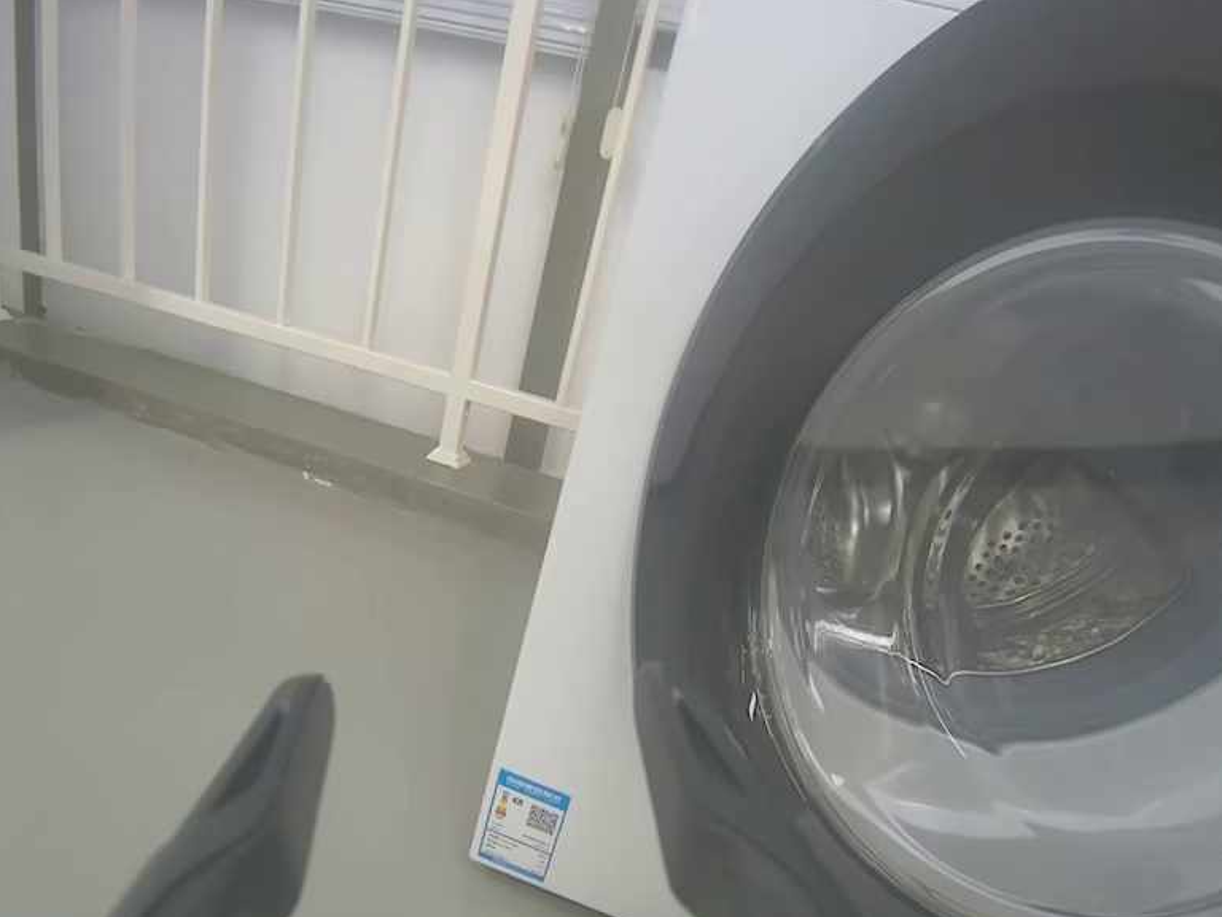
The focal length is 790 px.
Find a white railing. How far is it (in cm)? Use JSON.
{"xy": [284, 234], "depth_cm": 132.4}
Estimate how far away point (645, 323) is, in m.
0.480
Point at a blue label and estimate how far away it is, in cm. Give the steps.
Pixel: (521, 823)
Opposite edges: (484, 814), (557, 837)
Size in pixels = √((557 − 484)² + (837 − 814)²) = 77 px
Real size ≈ 6.4 cm
Depth = focal length × real size / size in pixels = 790 × 6.4 / 77 = 65.7 cm
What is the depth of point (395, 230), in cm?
128.4
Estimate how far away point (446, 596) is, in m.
1.128
